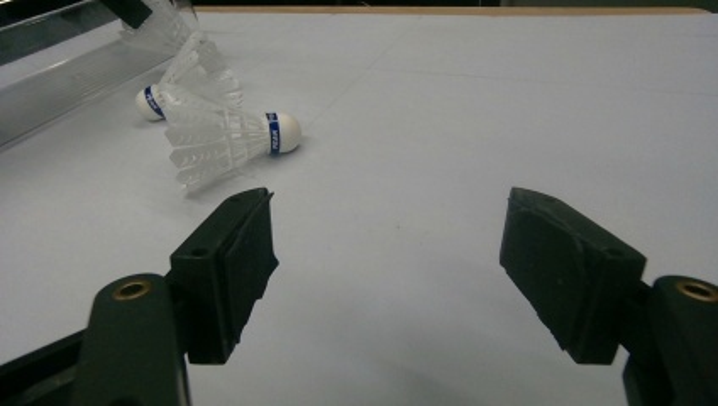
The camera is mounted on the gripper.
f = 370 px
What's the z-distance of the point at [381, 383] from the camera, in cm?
12.9
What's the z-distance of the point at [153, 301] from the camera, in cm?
6.3
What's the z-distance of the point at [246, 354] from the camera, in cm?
14.3
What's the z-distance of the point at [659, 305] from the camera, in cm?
6.1
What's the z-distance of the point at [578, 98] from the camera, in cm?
25.6
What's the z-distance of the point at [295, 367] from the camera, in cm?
13.7
